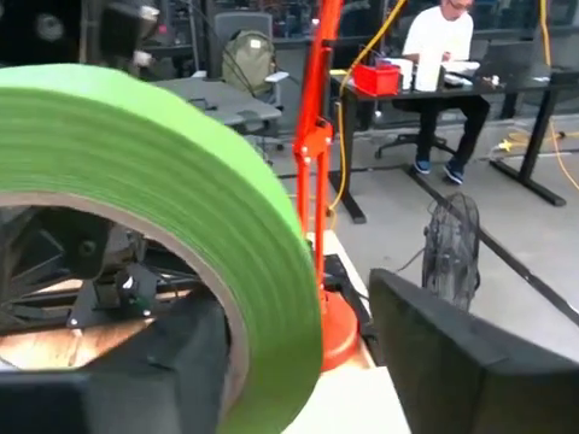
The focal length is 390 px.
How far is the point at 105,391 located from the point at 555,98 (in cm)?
356.0

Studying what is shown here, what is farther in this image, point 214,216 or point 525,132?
point 525,132

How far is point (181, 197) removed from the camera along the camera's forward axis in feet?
0.24

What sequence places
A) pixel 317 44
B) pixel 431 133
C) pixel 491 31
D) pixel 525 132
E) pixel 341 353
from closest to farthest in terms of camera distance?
pixel 317 44
pixel 341 353
pixel 431 133
pixel 491 31
pixel 525 132

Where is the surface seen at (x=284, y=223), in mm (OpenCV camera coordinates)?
(-1, 1, 78)

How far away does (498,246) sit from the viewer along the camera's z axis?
7.994 ft

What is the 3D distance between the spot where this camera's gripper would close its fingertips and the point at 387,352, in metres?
0.03

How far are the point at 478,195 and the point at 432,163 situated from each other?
602 mm

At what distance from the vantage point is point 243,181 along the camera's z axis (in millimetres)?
73

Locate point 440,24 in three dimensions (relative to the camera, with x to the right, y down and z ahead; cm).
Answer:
(99.2, -126.5, 259.8)

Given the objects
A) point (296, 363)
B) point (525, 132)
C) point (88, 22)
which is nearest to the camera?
point (296, 363)

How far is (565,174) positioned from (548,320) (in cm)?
206.7

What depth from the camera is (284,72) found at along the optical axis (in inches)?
133.37

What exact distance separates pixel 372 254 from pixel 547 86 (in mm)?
1608

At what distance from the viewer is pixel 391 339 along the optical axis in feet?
0.30

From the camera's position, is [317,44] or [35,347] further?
[35,347]

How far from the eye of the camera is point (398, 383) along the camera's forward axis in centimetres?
8.9

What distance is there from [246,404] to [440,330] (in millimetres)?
51

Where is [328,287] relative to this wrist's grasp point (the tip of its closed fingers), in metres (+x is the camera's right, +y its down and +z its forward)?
(0.060, 0.100, 0.550)

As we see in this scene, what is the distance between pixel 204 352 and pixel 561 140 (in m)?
5.00

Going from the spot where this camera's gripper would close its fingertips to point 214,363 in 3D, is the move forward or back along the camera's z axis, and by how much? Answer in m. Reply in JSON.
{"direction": "back", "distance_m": 0.030}

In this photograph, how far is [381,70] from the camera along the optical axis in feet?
7.78

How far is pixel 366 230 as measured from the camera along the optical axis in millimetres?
2586

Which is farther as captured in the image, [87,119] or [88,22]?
[88,22]

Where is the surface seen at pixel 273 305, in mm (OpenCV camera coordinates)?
(-4, 19, 84)

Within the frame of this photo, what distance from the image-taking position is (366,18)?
10.774ft

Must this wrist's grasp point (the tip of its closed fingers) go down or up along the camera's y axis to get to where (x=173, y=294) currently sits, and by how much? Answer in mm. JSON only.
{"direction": "down", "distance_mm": 113}
